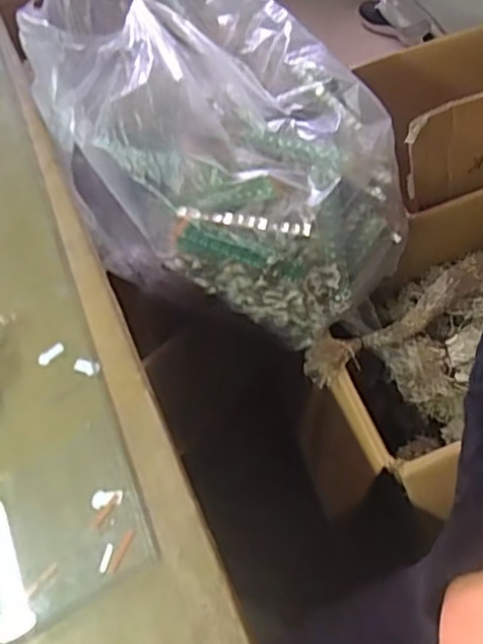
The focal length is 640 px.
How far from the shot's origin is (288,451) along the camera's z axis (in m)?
0.649

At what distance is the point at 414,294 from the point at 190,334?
0.823 feet

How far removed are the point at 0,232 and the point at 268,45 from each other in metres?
0.337

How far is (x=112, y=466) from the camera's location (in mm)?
417

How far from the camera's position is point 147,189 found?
1.804 ft

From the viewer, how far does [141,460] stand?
1.360ft

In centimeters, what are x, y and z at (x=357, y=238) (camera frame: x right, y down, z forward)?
(11.4, -8.3, 60.5)

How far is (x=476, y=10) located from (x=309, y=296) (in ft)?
3.684

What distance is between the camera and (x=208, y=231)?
0.555 m

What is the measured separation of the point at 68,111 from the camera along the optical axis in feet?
1.807

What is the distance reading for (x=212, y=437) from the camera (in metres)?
0.646

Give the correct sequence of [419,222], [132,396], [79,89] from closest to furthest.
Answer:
[132,396]
[79,89]
[419,222]

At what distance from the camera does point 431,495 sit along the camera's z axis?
538 mm

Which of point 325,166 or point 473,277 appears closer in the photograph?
point 325,166

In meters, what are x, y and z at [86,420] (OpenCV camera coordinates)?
(-0.092, 0.057, 0.441)

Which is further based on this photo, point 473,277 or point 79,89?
point 473,277

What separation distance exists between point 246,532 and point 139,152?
1.096 ft

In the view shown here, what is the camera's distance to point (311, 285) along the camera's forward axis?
585mm

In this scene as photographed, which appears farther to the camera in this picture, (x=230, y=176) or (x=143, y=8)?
(x=143, y=8)

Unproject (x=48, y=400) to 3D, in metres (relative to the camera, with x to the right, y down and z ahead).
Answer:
(-0.120, 0.046, 0.459)

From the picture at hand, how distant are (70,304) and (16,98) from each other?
0.953 ft

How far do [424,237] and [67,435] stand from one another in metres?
0.432

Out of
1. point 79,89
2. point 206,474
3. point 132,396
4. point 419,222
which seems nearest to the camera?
point 132,396
